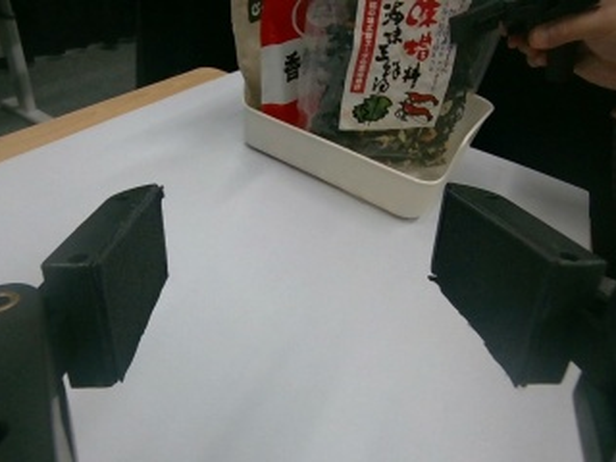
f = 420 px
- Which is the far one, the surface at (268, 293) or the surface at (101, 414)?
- The surface at (268, 293)
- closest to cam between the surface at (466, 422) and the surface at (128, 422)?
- The surface at (128, 422)
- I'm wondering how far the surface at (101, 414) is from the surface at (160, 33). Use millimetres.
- 1309 mm
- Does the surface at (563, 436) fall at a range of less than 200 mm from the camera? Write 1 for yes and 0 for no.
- 0
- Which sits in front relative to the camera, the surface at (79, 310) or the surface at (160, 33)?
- The surface at (79, 310)
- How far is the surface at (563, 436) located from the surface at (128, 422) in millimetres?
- 260 mm
